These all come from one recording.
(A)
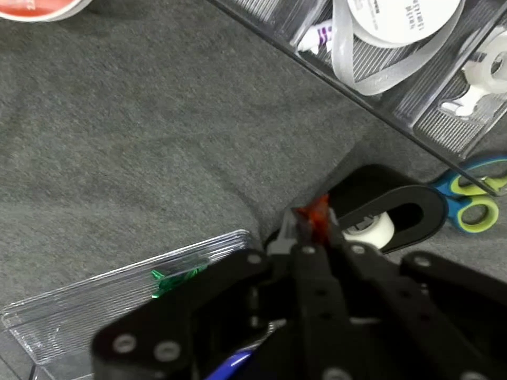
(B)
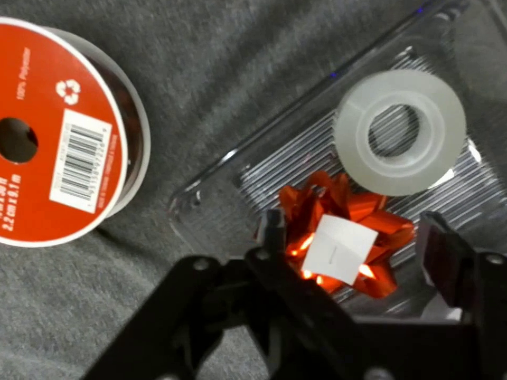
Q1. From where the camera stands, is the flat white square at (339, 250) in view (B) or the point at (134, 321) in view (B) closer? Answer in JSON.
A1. {"answer": "point at (134, 321) in view (B)"}

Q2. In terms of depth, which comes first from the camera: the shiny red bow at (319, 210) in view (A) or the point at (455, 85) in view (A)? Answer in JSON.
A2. {"answer": "shiny red bow at (319, 210) in view (A)"}

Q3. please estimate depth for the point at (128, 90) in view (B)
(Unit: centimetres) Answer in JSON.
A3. {"answer_cm": 18.4}

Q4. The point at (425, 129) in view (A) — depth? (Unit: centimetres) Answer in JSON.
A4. {"answer_cm": 34.8}

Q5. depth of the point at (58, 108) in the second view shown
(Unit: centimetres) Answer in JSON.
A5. {"answer_cm": 16.9}

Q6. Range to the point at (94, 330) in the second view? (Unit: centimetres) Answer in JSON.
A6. {"answer_cm": 23.5}

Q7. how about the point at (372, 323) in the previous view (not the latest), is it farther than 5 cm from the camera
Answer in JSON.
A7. {"answer": true}

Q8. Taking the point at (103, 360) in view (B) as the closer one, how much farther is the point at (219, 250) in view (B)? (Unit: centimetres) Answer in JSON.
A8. {"answer_cm": 12.2}

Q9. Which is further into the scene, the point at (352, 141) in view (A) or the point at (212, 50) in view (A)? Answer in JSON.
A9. {"answer": "point at (352, 141) in view (A)"}

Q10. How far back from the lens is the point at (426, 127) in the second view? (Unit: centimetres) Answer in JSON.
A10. {"answer_cm": 15.8}

